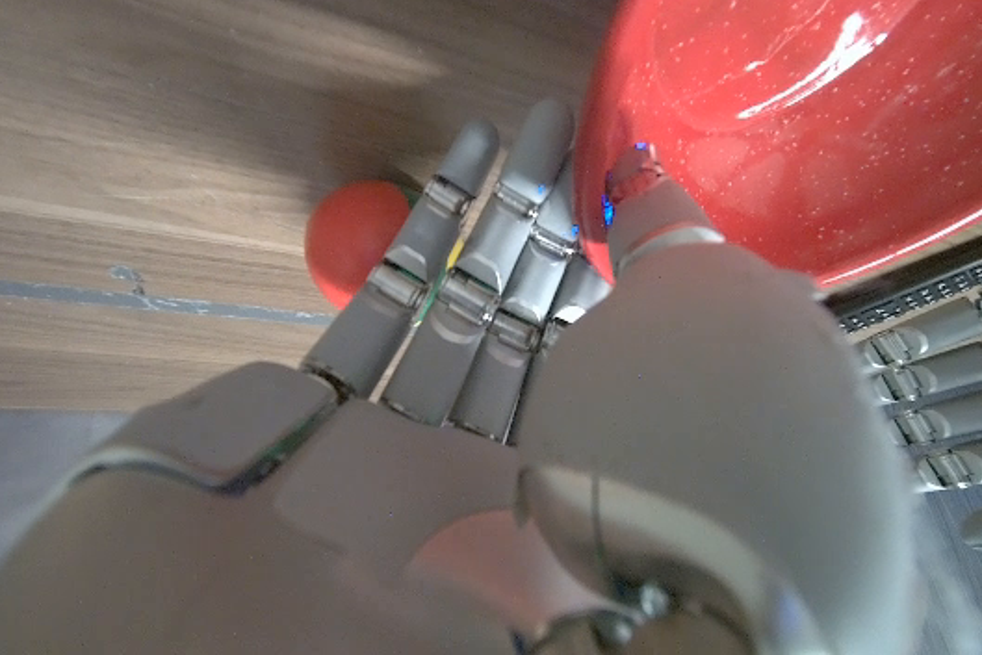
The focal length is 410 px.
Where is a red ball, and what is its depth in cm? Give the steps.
Position in the image: (357, 219)
Edges: (314, 281), (386, 182)
Apparent span = sqrt((386 - 314)**2 + (281 - 182)**2) = 122 px
Physical span ~ 4.5 cm
Depth = focal length * physical span / apparent span = 410 * 4.5 / 122 = 15.1 cm
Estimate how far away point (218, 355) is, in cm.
32.5
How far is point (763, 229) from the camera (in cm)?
14.6
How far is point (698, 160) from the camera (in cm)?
14.2
